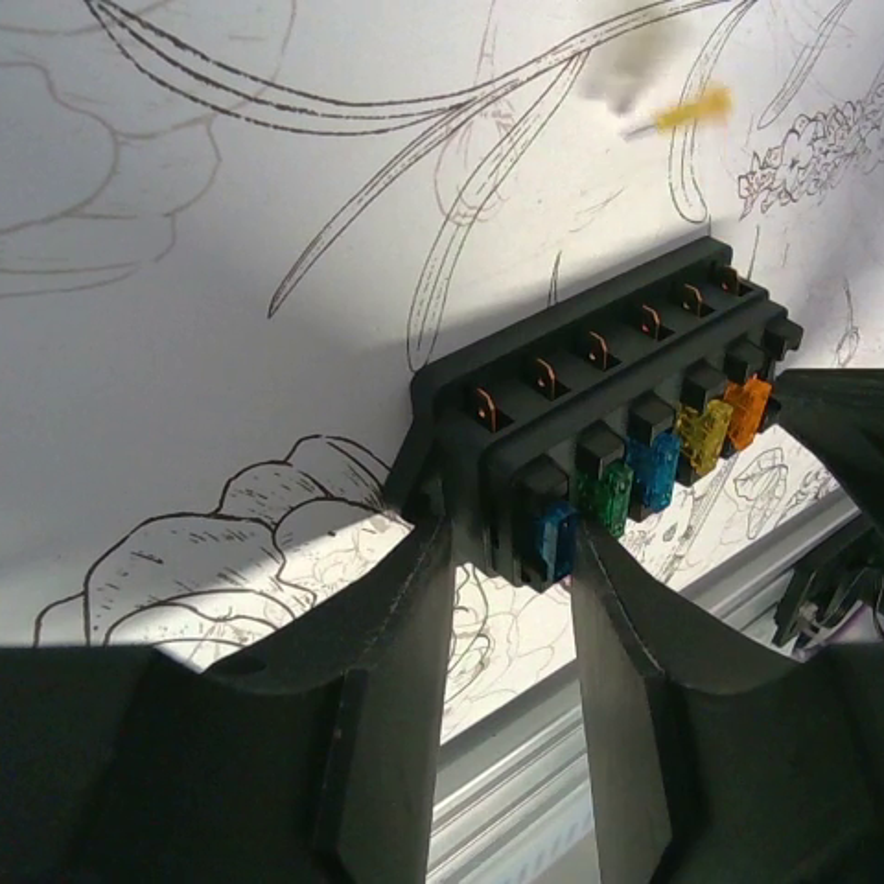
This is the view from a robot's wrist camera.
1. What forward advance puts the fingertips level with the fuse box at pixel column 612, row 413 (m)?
0.016 metres
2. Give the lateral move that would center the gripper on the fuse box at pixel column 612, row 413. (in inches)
right by 1.0 inches
